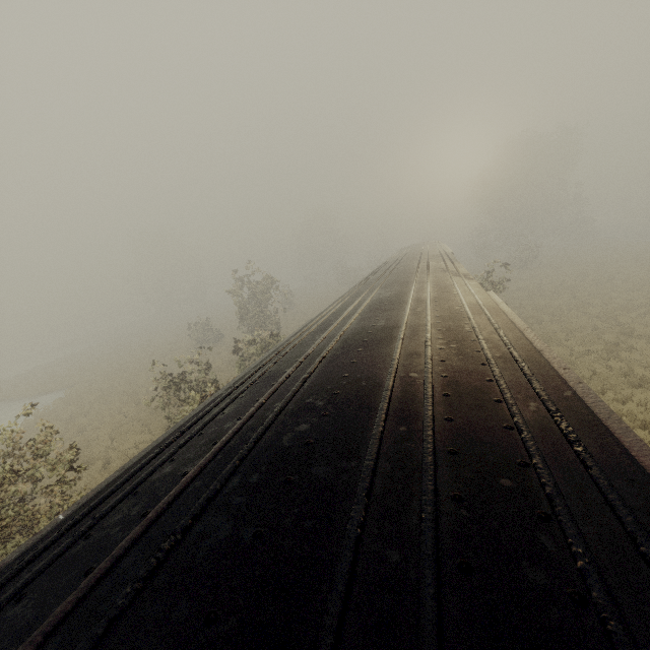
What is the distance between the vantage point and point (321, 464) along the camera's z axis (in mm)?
1823

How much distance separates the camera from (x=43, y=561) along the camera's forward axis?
1744mm

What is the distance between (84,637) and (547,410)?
2.59m

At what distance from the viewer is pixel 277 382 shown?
3.27 metres

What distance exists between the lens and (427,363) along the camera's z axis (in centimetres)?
293

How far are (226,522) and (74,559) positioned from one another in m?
0.88

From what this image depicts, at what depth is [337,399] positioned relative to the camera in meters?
2.54

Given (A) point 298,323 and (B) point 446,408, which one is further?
(A) point 298,323

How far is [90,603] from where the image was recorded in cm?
134

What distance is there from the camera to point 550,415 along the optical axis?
6.86 feet

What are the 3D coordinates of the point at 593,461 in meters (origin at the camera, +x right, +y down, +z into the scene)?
(1.36, 0.69, 1.65)

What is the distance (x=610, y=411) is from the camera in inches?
83.4

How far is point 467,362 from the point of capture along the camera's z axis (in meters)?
2.96

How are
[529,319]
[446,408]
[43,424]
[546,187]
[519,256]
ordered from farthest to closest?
[546,187] > [519,256] > [529,319] > [43,424] > [446,408]

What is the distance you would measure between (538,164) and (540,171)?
1216 millimetres

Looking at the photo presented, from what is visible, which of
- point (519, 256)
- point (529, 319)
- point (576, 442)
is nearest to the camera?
point (576, 442)

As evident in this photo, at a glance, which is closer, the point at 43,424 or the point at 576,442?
the point at 576,442

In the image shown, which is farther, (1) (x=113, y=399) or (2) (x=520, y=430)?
(1) (x=113, y=399)

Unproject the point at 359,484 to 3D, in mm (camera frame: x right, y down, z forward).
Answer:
(166, 781, 1586)

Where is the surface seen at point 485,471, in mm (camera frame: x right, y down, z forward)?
(813, 741, 1642)
